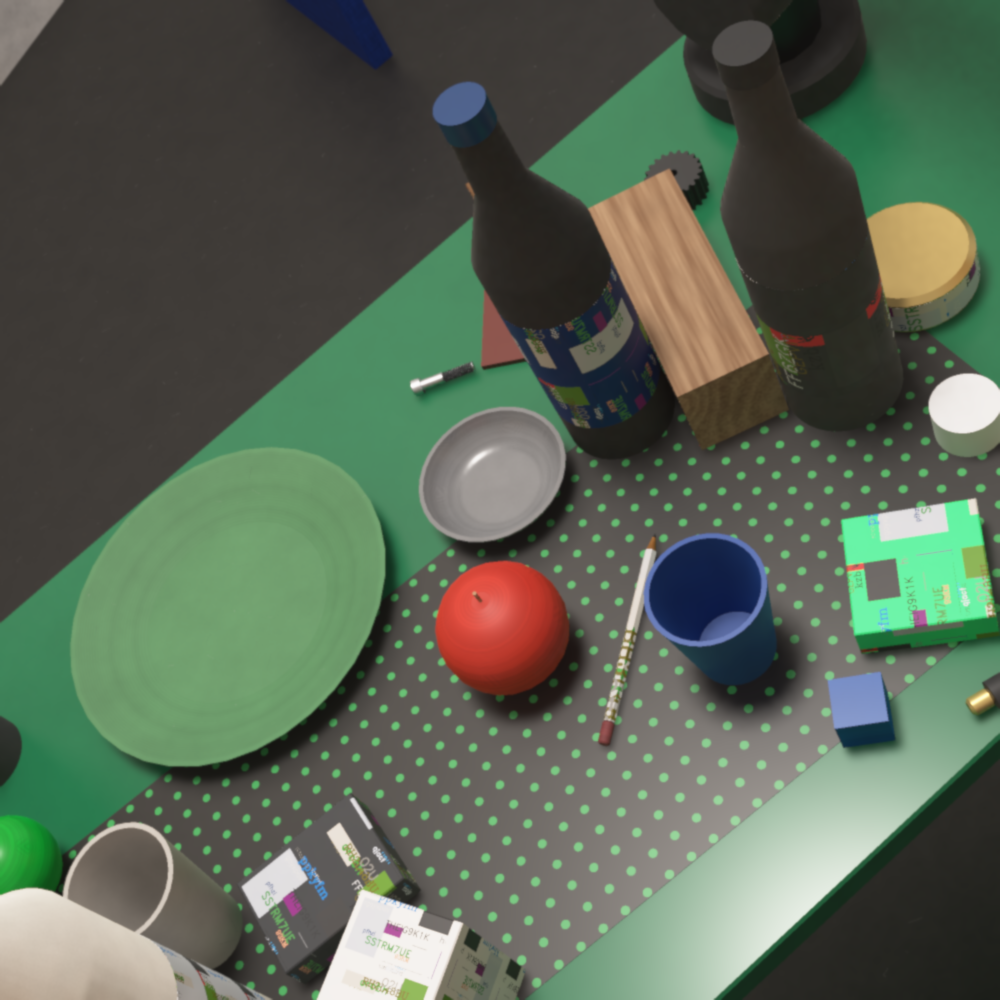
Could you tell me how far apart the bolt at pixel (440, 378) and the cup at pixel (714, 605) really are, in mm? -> 291
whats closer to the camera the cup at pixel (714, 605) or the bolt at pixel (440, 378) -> cup
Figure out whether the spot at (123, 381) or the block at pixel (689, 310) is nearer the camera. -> block at pixel (689, 310)
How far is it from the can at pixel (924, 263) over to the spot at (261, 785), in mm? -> 544
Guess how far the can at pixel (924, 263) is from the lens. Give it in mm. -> 968
